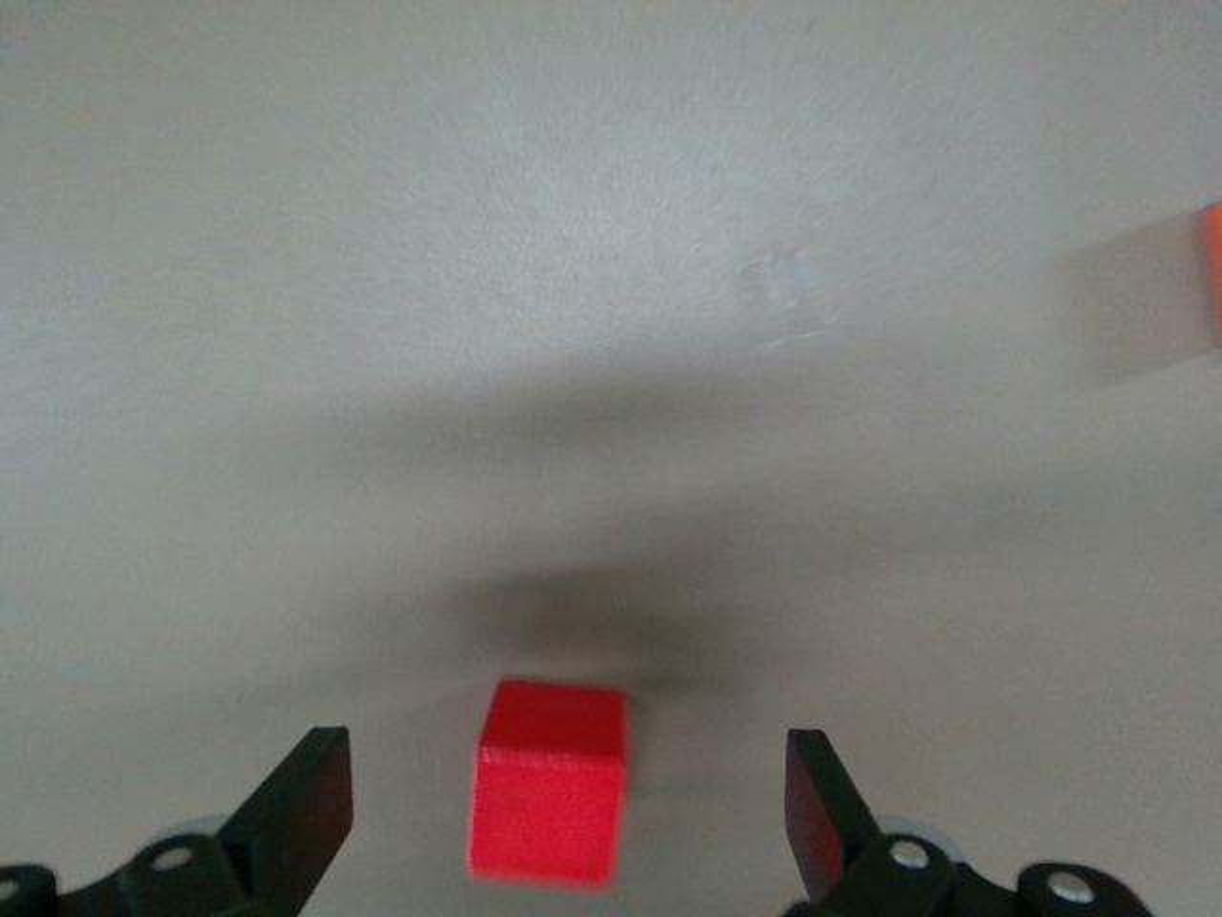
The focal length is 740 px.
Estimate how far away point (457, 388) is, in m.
0.265
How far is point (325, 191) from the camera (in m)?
0.250
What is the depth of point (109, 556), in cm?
27.6
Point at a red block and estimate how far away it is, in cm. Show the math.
Location: (554, 740)
Edges: (540, 881), (557, 684)
Apparent span = sqrt((557 - 540)**2 + (881 - 684)**2) = 198 px
Real span ~ 6.7 cm
Distance = focal length * real span / apparent span = 740 * 6.7 / 198 = 25.0 cm
